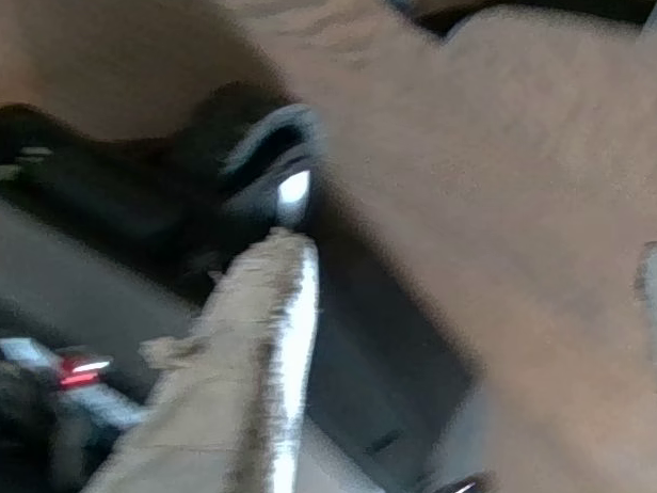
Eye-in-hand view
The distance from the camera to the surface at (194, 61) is 661 mm.
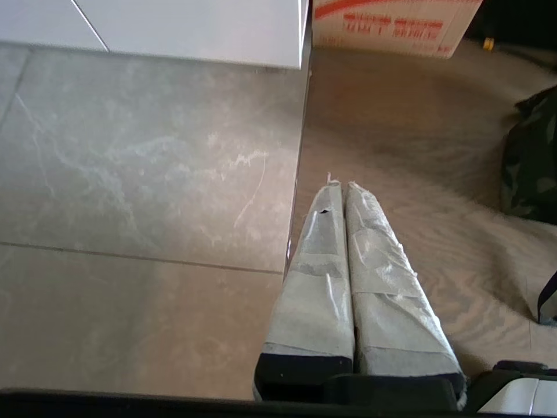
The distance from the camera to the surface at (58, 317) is 690 mm.
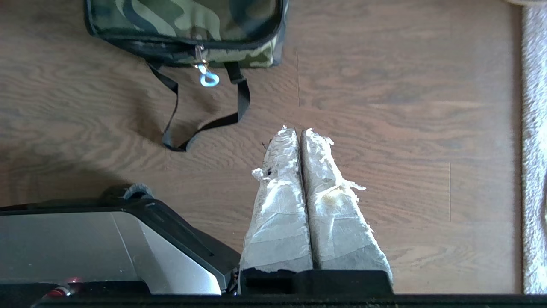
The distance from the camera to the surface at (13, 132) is 648 mm.
